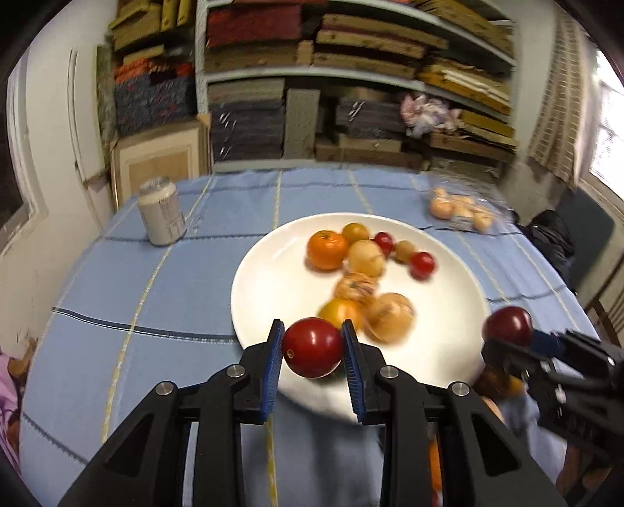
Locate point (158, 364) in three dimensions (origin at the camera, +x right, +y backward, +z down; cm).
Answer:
(-14.6, -17.7, 9.3)

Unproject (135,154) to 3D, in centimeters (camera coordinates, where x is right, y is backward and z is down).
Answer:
(-95.4, -92.4, -59.9)

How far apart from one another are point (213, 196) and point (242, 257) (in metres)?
0.20

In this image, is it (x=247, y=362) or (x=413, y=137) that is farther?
(x=413, y=137)

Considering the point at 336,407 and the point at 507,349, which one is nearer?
the point at 507,349

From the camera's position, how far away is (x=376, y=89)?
101.6 cm

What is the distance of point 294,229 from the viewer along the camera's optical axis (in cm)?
28.8

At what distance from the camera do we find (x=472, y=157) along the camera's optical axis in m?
1.11

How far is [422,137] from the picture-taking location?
1069mm

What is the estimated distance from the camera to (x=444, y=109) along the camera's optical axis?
0.99 meters

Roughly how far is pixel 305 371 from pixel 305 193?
0.38 m

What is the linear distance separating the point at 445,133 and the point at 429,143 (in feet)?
0.43

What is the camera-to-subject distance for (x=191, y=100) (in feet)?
3.06

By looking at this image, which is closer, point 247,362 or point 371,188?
point 247,362

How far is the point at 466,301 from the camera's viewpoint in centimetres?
22.2

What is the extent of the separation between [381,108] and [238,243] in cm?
117.2

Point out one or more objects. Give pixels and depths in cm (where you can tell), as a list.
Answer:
- white plate [273,281]: 24.8 cm
- blue checked tablecloth [117,304]: 21.8 cm
- red tomato [312,347]: 10.2 cm
- white jar [162,213]: 27.8 cm
- dark chair [585,234]

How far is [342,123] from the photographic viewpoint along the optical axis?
108.3cm
